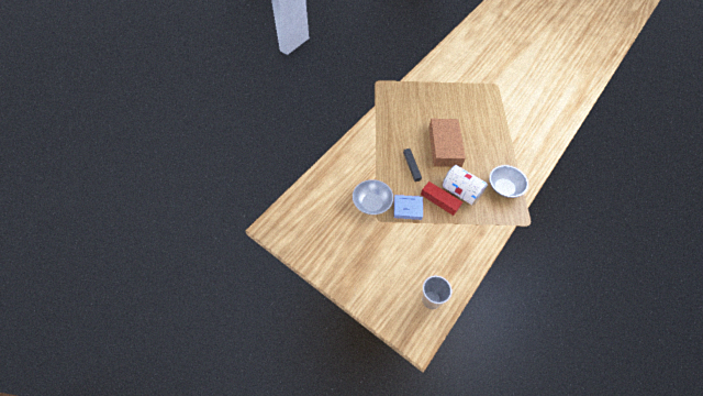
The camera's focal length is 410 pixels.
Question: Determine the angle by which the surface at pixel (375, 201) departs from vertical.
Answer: 89 degrees

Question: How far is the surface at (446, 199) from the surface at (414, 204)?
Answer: 0.091 meters

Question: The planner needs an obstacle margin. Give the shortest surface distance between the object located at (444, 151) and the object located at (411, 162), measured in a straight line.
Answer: 0.055 meters

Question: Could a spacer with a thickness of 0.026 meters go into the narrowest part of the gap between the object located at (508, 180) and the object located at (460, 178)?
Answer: no

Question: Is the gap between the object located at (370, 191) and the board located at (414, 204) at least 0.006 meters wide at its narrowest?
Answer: yes

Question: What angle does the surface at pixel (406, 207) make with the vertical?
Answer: 83 degrees

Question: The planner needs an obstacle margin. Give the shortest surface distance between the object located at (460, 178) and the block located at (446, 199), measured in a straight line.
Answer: 0.011 meters

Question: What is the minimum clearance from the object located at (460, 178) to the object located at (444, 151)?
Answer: 0.032 meters

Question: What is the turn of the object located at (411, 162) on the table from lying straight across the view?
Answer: 76 degrees

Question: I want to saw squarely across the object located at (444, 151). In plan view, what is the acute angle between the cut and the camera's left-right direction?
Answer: 1 degree

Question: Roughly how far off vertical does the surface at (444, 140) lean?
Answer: 90 degrees

